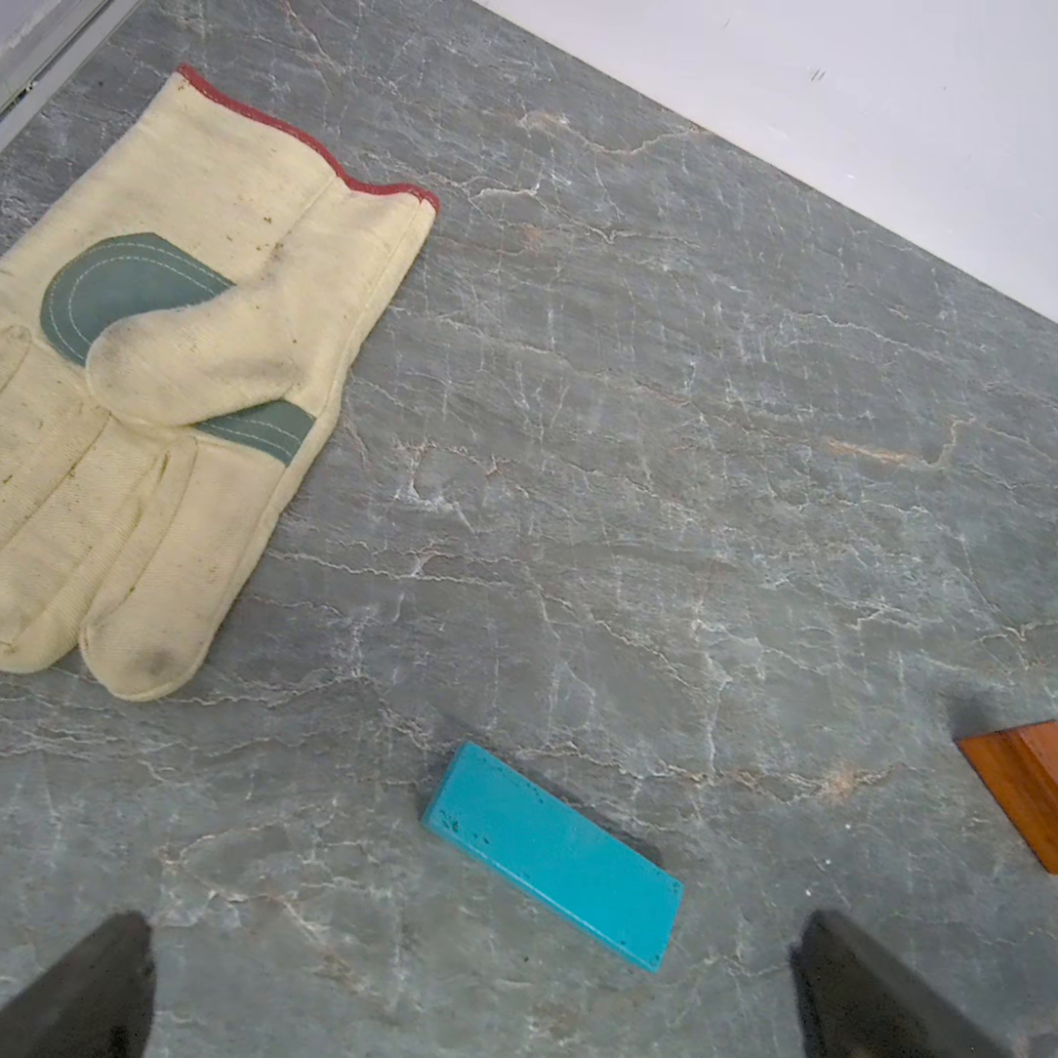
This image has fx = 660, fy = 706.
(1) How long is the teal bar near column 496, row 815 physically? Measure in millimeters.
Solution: 91
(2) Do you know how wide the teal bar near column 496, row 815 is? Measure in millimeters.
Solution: 29
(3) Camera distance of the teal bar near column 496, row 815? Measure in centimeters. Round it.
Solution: 22
